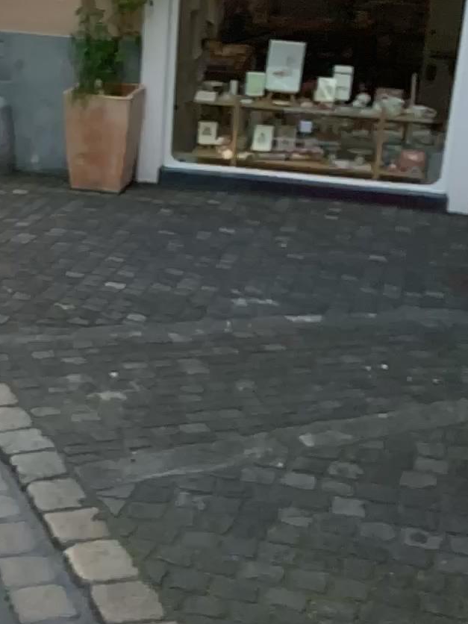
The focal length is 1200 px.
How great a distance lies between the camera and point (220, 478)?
3.45m

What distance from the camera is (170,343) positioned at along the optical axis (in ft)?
15.4

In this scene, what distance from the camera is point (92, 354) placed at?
4.50 metres

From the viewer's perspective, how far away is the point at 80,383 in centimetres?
420

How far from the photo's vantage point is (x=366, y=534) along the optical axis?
3181mm

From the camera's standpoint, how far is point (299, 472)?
3514mm

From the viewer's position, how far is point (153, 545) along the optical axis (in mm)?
3032
